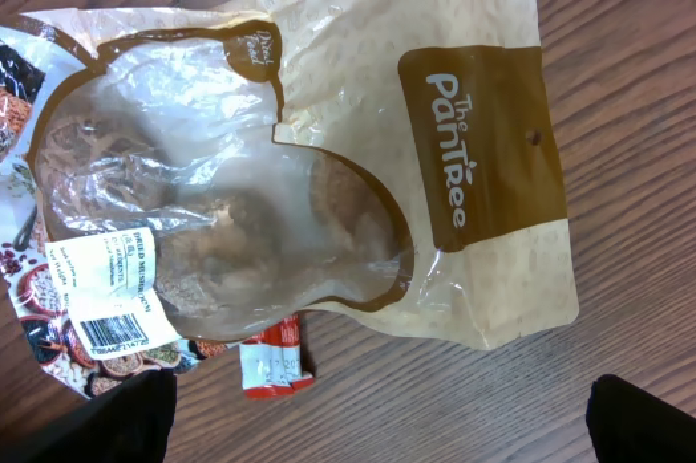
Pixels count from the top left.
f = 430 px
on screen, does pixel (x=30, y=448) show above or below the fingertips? below
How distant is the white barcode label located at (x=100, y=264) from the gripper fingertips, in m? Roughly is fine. 0.12
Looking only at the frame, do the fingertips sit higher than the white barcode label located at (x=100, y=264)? no
